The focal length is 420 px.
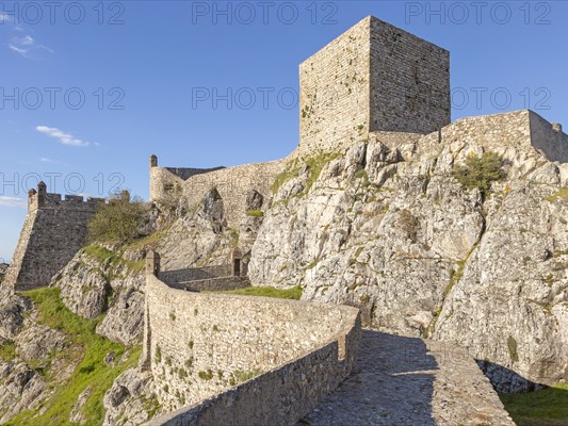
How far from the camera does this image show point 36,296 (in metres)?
41.3

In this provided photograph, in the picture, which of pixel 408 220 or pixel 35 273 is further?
pixel 35 273

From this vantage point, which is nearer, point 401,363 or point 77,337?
point 401,363

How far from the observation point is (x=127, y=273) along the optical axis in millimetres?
39455

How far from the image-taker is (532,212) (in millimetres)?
18241

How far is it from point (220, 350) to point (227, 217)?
83.1 feet

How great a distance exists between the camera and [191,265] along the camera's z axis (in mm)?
37671

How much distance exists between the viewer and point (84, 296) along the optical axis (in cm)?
3831

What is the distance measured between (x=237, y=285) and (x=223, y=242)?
8983mm

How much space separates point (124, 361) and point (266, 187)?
18.4 m

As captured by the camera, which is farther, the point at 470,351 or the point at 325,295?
the point at 325,295

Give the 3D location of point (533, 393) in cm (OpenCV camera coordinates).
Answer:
(903, 654, 1483)

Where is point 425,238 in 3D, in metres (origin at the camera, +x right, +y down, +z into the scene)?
(7.36, 1.30, 21.43)

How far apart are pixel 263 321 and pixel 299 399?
632 centimetres

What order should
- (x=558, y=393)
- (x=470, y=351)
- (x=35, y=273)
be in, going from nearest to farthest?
(x=558, y=393) < (x=470, y=351) < (x=35, y=273)

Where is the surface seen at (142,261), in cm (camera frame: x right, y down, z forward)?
(-1346, 461, 4011)

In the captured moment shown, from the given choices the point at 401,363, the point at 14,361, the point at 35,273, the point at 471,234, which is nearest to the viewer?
the point at 401,363

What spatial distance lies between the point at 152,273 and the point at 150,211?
22778 millimetres

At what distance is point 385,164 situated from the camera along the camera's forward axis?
85.2 feet

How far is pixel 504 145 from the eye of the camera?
21554 millimetres

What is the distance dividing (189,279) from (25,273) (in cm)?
2569

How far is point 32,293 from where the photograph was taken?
42.0 meters

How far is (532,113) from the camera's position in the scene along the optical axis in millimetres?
21234
